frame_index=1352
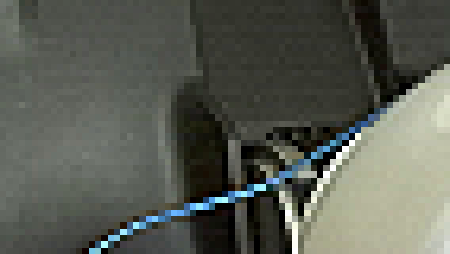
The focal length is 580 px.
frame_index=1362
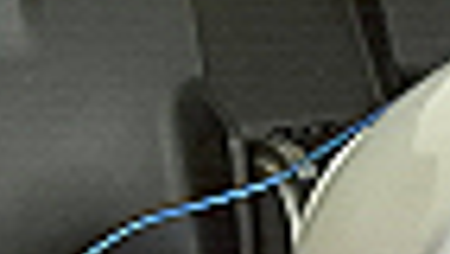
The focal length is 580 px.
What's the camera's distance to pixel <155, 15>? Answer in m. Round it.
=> 0.46 m
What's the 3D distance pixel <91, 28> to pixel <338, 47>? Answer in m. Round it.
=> 0.25 m
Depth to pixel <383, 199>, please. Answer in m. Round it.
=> 0.17 m
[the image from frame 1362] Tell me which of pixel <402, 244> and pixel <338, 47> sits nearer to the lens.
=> pixel <402, 244>
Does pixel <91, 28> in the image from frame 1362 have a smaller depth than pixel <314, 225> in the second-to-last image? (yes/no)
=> no
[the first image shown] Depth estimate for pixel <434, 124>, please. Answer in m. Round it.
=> 0.16 m
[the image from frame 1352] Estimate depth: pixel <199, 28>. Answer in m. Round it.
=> 0.51 m
